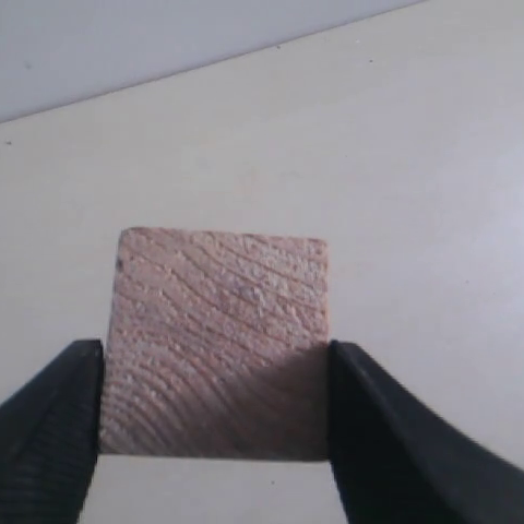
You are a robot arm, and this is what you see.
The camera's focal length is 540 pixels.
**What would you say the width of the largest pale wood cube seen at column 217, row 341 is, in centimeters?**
about 4.4 cm

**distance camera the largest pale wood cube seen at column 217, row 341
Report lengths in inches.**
about 4.3 in

